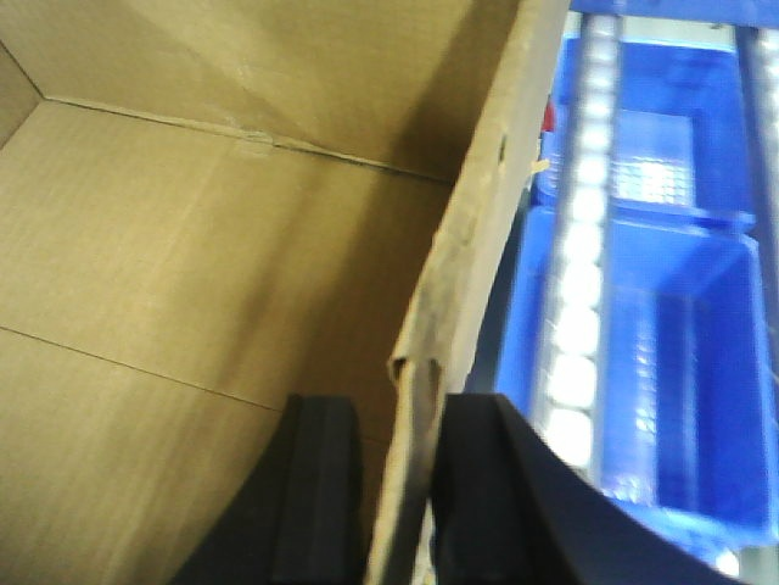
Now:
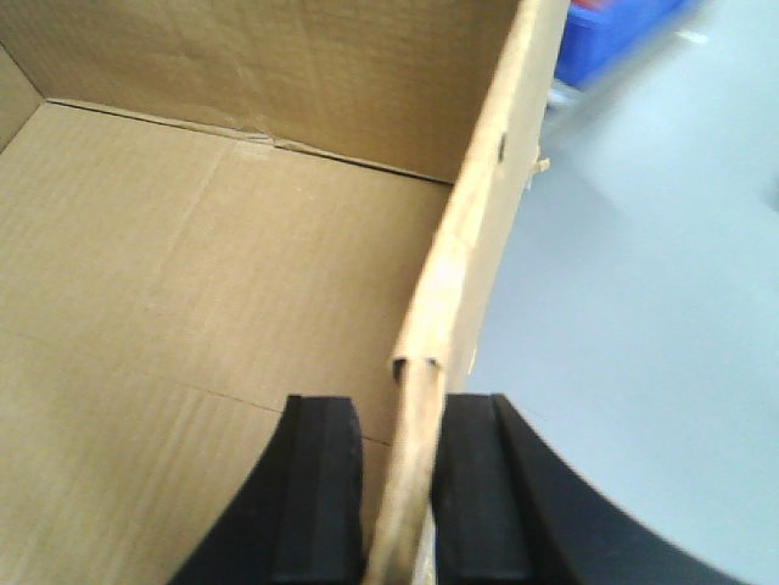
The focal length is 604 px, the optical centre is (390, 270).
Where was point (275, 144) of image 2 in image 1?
[275, 143]
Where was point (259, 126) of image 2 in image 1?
[259, 124]
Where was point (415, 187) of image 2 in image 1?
[414, 185]
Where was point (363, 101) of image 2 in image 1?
[362, 99]
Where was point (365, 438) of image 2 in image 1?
[364, 437]
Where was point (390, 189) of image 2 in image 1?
[389, 187]
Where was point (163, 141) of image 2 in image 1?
[162, 139]
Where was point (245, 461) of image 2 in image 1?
[243, 460]
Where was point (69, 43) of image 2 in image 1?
[68, 40]
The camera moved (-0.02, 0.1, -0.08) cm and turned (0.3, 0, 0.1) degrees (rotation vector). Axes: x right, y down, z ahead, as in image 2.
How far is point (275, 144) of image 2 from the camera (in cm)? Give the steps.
In image 1: (275, 143)
Lens distortion: small
With the camera's turn undone = (275, 143) rotated by (-0.3, 0, -0.1) degrees = (275, 146)
Disparity in y = 146 - 144 = 2 px, too small to triangulate
Depth ~ 35.9 cm
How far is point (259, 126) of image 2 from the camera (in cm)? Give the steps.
In image 1: (259, 124)
Lens distortion: small
With the camera's turn undone = (259, 124) rotated by (-0.3, 0, -0.1) degrees = (259, 128)
Disparity in y = 128 - 126 = 2 px, too small to triangulate
Depth ~ 35.3 cm
